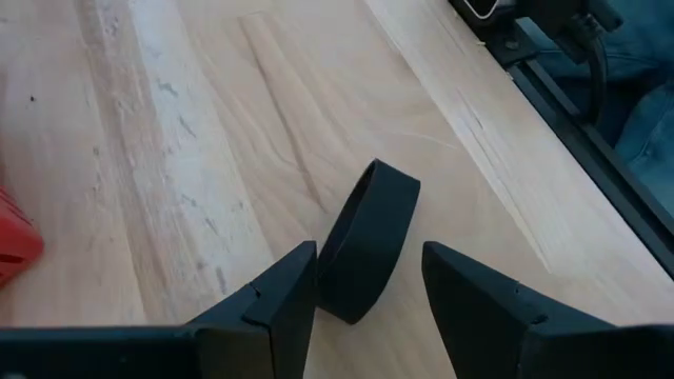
How do I reposition the tool tip sideways and up or down so it's aimed at the red basket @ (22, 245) in cm? No need to be exact.
Shift it 11 cm to the left and 0 cm up.

